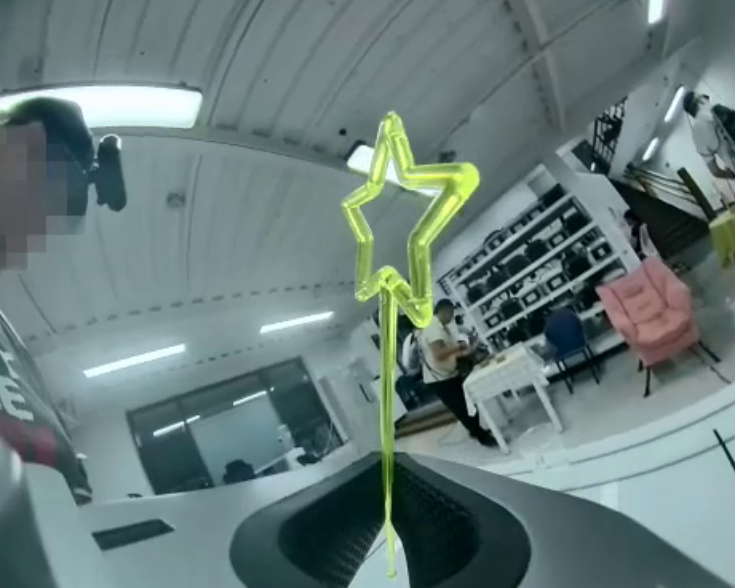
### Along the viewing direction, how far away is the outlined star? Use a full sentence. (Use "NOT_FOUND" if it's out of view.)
Seen from the camera, the outlined star lies at a depth of 3.14 metres.

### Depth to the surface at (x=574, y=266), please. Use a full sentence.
In this image, the depth of the surface at (x=574, y=266) is roughly 2.21 metres.

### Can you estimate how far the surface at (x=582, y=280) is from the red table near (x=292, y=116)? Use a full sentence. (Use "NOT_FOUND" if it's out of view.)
NOT_FOUND

